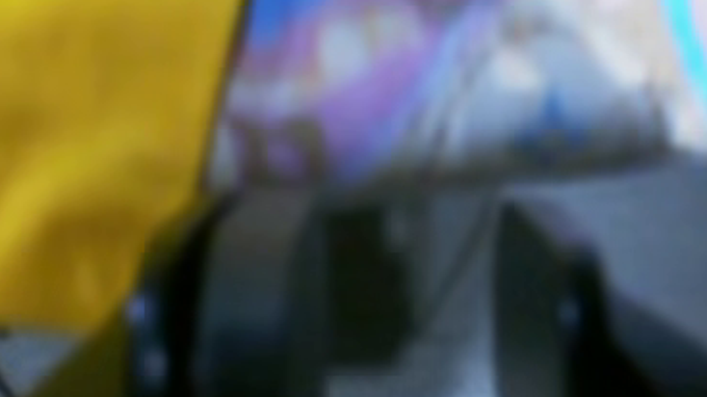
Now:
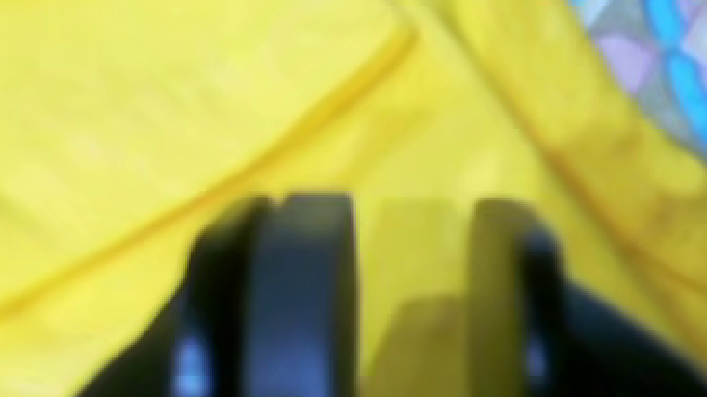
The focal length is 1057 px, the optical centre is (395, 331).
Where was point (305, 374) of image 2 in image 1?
moved
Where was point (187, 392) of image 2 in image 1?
on the gripper
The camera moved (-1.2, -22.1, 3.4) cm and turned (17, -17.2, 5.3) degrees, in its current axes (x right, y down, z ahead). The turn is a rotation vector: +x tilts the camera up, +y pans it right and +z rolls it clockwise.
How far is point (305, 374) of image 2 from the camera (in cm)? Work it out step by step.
Match in image 1: it moved, so can't triangulate
Estimated depth ≈ 8.6 cm
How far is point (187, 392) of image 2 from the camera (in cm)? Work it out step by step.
Match in image 1: it moves with the camera, so can't triangulate
Estimated depth ≈ 8.6 cm
